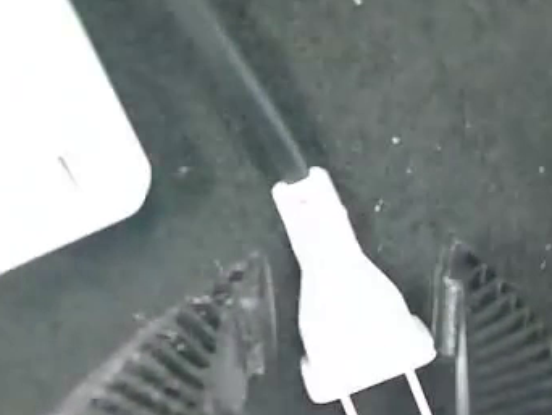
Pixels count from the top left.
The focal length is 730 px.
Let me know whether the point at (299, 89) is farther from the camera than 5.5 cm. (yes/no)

Yes.

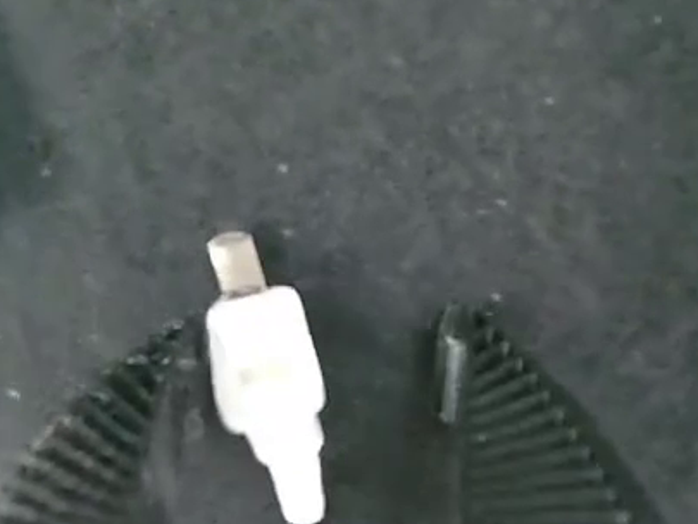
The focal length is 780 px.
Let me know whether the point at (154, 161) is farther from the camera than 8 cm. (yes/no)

Yes.

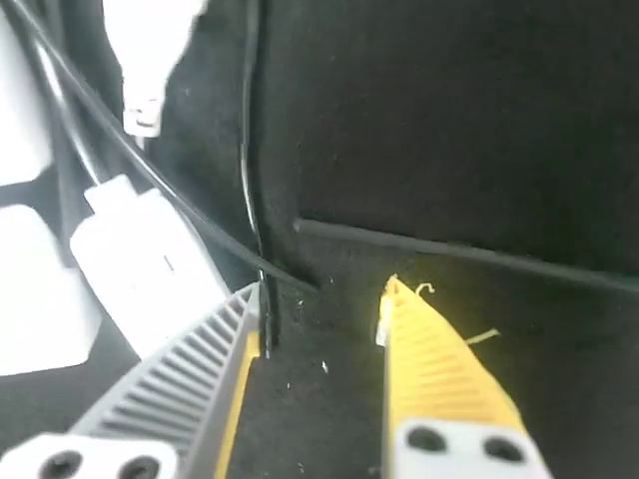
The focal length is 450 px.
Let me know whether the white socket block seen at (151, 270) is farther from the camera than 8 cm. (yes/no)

Yes.

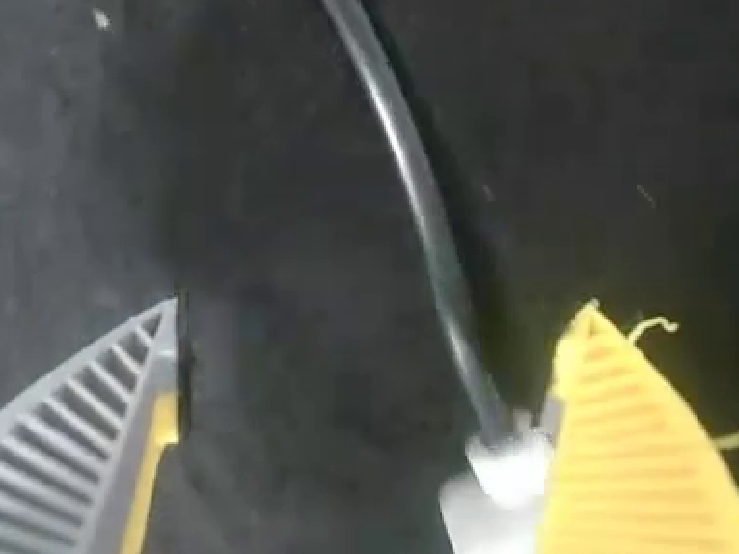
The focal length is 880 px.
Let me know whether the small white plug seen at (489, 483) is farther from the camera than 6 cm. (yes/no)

Yes.

